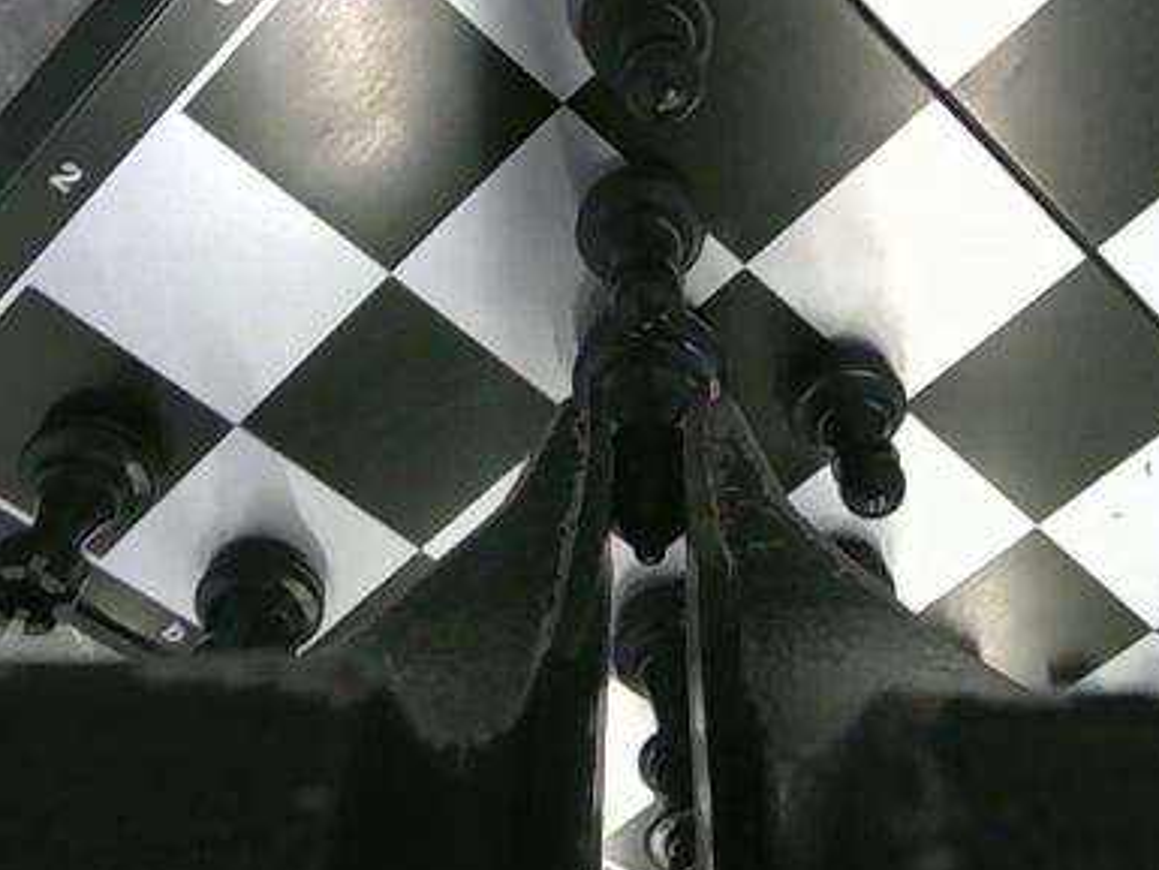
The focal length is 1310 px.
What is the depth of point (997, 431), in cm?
18.1
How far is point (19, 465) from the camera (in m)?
0.168
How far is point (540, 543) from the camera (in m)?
0.097
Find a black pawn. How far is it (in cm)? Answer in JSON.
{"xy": [260, 594], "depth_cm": 17.7}
